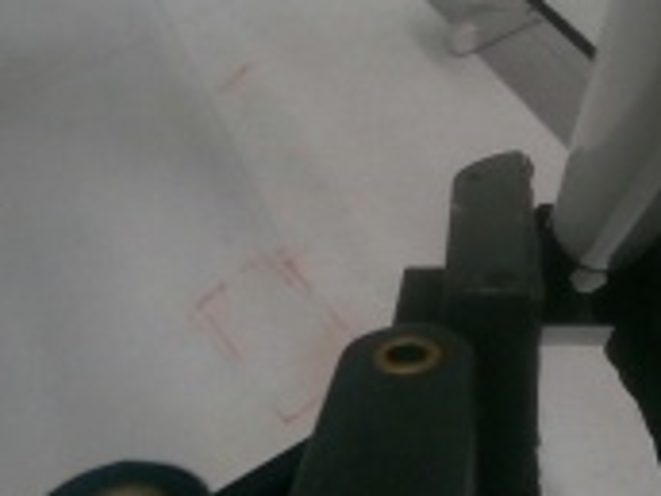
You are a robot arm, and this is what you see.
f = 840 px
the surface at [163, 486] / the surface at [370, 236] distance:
15 cm.
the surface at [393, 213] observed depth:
22 cm.
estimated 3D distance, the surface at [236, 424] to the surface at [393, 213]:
6 cm.
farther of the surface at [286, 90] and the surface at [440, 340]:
The surface at [286, 90].
